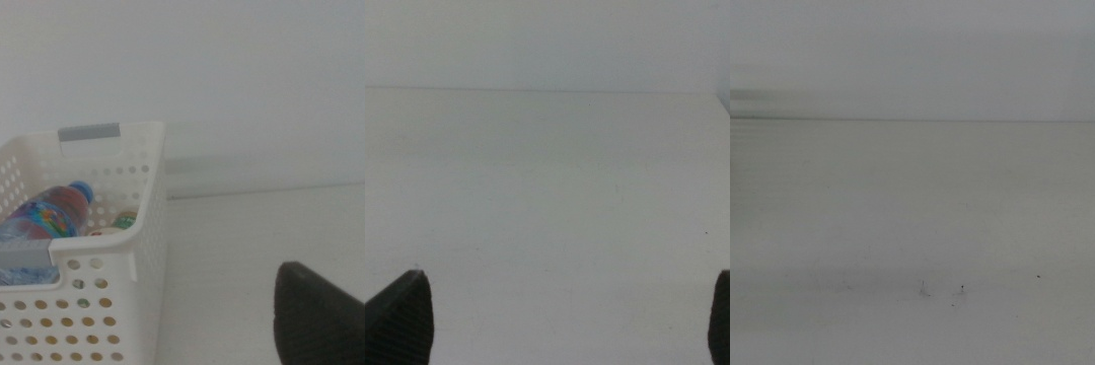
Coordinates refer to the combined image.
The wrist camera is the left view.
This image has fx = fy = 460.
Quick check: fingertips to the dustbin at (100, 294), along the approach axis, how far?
Measured along the approach axis, the fingertips are short of the dustbin at (100, 294) by 0.145 m.
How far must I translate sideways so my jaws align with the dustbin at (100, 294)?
The sideways correction needed to align the end effector with the dustbin at (100, 294) is 0.016 m to the left.
